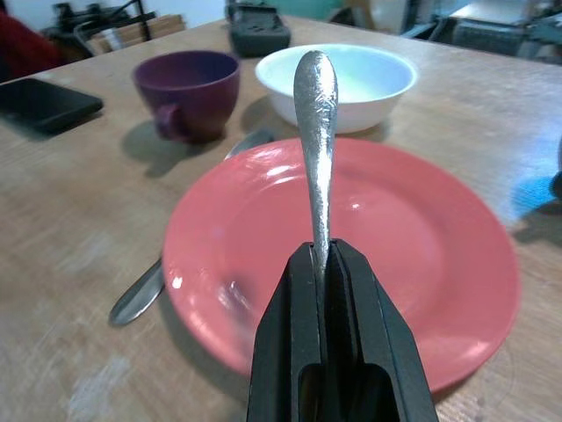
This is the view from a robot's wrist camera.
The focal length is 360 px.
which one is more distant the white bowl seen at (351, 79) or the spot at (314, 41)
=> spot at (314, 41)
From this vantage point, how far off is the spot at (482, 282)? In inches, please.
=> 7.4
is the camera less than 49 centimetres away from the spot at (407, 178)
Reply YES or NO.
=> YES
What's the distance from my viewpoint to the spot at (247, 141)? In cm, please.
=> 30.2
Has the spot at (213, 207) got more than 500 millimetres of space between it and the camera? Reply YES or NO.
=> NO
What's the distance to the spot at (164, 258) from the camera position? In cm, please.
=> 19.5
